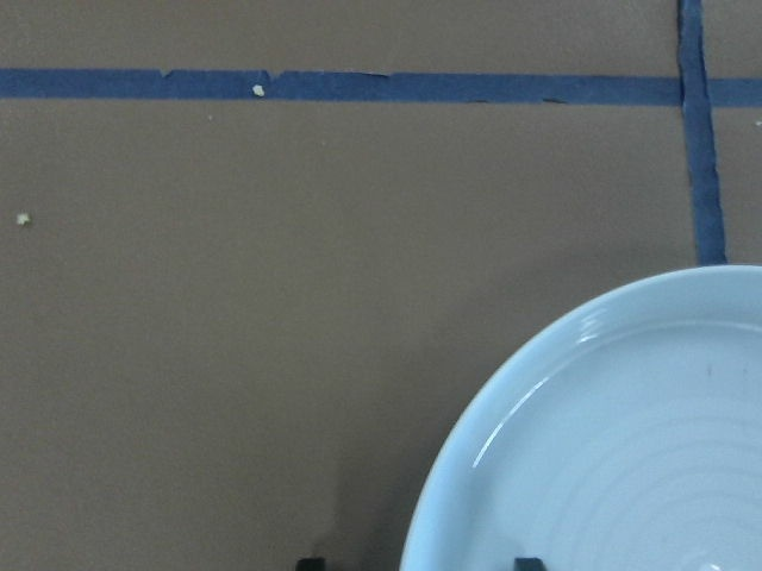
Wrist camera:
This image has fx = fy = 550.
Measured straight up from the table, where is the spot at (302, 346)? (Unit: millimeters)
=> 0 mm
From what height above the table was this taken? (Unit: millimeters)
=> 162 mm
